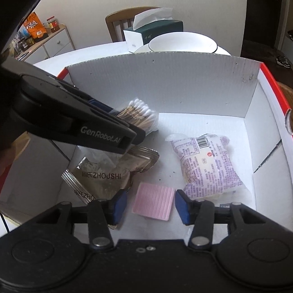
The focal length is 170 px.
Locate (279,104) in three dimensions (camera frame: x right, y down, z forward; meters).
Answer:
(0.132, -0.044, 0.125)

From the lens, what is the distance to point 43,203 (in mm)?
183

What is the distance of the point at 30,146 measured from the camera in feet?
0.532

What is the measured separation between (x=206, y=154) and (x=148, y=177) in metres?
0.081

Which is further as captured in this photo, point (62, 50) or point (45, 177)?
point (62, 50)

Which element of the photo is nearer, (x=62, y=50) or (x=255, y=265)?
(x=255, y=265)

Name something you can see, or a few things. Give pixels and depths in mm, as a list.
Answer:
- silver foil pouch (107, 176): 184 mm
- purple printed packet (209, 167): 160 mm

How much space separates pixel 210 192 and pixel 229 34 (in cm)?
118.6

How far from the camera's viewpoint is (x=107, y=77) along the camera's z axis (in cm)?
22.5

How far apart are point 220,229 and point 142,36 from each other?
0.411m

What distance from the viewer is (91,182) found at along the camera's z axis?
0.184 m

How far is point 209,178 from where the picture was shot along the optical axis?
0.155 metres

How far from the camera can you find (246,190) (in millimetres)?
181

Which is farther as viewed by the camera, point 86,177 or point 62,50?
point 62,50

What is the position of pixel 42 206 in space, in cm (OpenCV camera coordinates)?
(-13.7, 7.6, 18.0)

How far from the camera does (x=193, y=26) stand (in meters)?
0.880

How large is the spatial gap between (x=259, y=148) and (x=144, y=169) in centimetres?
14.9

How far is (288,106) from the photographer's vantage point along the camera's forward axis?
4.46 inches
